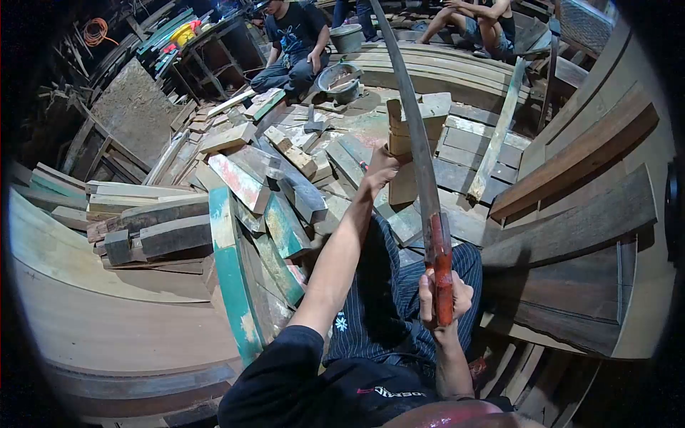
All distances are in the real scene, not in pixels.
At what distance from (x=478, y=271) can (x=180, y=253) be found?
3.987ft

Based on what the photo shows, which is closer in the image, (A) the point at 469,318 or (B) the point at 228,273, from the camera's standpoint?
(A) the point at 469,318

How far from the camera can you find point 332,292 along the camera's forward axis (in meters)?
0.346

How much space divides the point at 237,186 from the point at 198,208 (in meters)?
0.250

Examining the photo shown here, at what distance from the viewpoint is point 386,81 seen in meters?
1.112

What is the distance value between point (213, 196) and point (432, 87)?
1.212 metres

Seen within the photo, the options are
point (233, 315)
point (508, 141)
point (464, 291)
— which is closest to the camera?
point (464, 291)

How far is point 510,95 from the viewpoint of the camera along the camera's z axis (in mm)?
675

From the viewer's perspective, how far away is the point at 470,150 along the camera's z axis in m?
0.845

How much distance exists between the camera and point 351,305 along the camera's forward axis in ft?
1.400

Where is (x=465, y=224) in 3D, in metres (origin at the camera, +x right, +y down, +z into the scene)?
(0.430, 0.045, 0.717)

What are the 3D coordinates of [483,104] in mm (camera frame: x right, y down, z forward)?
(718, -570, 897)

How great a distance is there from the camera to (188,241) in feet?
2.435

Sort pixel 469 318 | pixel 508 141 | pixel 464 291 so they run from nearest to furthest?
1. pixel 464 291
2. pixel 469 318
3. pixel 508 141

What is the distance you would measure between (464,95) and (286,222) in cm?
107.7

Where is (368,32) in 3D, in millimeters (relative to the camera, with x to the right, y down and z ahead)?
(184, -1563, 1423)

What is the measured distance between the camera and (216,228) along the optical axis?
0.765 metres

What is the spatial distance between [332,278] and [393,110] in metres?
0.285

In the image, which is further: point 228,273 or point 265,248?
point 265,248

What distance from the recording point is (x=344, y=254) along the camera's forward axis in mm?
376

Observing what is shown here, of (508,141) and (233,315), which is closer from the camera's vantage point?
(233,315)

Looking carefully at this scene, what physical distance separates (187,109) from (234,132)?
159.2 cm

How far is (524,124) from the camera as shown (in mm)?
792
